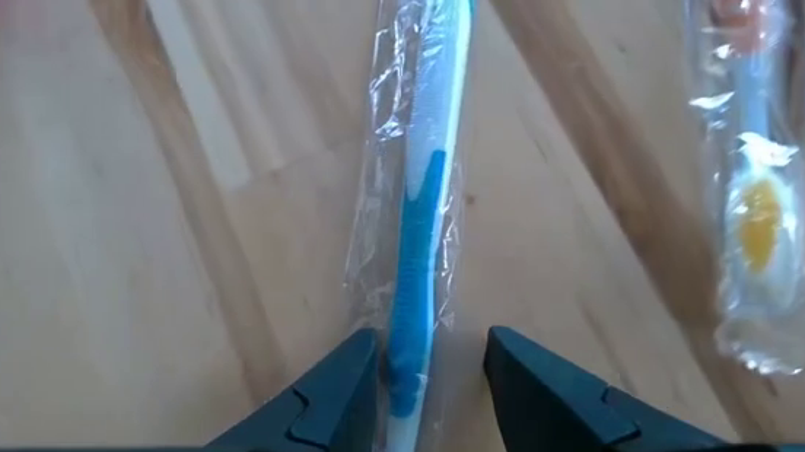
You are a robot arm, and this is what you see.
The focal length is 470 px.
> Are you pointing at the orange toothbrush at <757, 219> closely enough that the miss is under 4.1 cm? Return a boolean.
False
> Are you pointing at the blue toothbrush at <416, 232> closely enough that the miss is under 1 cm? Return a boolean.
False
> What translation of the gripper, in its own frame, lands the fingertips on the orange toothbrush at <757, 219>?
Right 7.6 cm, up 2.6 cm, forward 1.3 cm
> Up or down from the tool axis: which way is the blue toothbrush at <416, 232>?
Up
